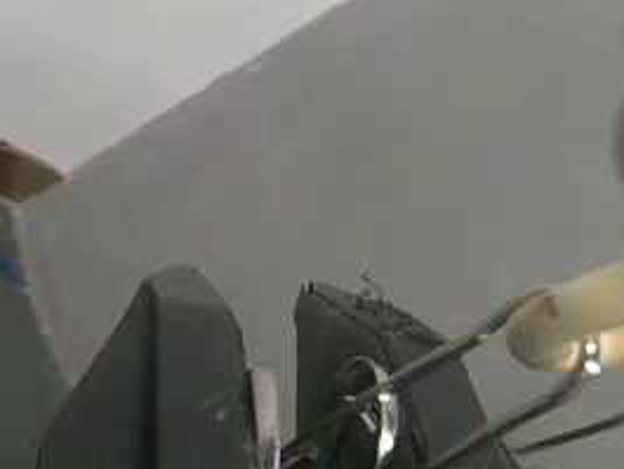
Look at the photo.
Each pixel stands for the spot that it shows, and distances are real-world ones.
What is the Euclidean distance between the spot at (217, 140) and the spot at (297, 69)?
Answer:
122mm.
Tell me the distance between the camera and the spot at (399, 375).
Answer:
79mm.
From where this photo was taken, how far away is the spot at (380, 5)?
Answer:
935mm.
Between the spot at (217, 140) and the spot at (446, 467), what's closest to the camera?
Answer:
The spot at (446, 467).
distance from camera to the spot at (297, 69)?
Answer:
977mm.
